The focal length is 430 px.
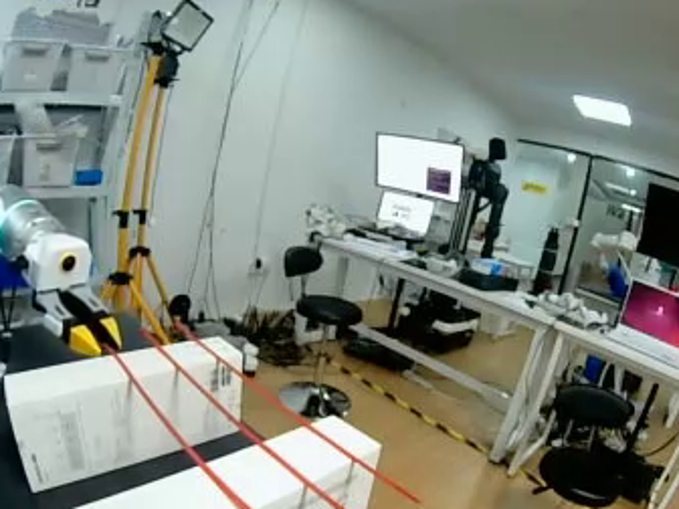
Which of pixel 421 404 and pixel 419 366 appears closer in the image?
pixel 421 404

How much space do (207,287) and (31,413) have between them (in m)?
2.645

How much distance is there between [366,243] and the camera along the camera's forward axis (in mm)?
2504

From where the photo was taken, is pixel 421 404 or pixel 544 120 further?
pixel 544 120

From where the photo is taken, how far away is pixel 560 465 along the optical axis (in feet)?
3.845

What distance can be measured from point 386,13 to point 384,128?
108.8cm

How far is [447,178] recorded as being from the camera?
2.416 metres

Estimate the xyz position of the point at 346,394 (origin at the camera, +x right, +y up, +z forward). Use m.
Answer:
(0.034, -0.738, 2.166)

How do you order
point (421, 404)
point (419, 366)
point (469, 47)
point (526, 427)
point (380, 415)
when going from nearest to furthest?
point (526, 427)
point (380, 415)
point (421, 404)
point (419, 366)
point (469, 47)

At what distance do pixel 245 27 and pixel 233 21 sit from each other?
0.106 m

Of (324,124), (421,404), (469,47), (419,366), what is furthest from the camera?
(469,47)

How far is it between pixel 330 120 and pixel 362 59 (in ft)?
2.149

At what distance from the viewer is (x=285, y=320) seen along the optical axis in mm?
3053

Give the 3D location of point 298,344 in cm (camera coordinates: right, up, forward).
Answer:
(-27.4, -58.2, 274.1)

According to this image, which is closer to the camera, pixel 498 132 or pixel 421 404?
pixel 421 404

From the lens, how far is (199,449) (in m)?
0.450

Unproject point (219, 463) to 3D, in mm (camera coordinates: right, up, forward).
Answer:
(-94, -153, 285)

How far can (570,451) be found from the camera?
4.138ft

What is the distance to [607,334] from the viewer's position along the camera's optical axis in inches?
58.32

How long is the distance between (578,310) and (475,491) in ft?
2.888

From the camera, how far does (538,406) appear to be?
1.574 m

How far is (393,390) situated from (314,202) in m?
1.676

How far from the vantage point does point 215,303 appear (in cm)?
294.3
